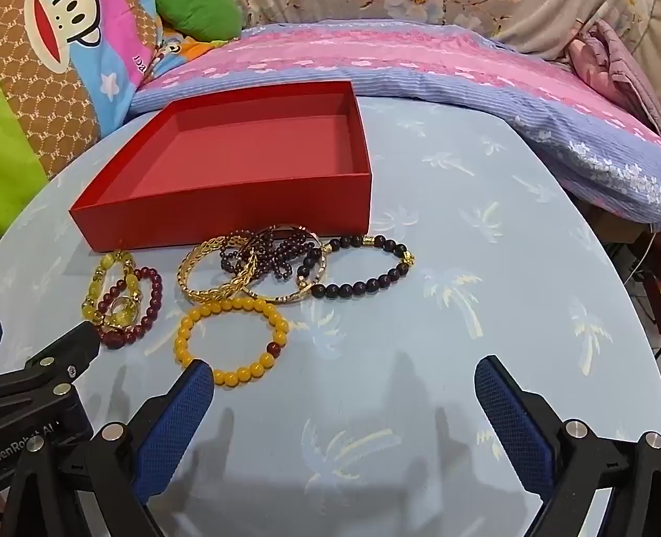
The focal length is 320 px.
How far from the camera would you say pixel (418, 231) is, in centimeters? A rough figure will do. 23
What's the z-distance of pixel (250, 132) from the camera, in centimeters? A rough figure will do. 36
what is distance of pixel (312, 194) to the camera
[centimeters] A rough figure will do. 20
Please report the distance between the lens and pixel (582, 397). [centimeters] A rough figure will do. 13
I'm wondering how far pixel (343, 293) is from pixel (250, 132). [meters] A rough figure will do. 0.27
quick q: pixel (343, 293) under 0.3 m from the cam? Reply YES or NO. YES.
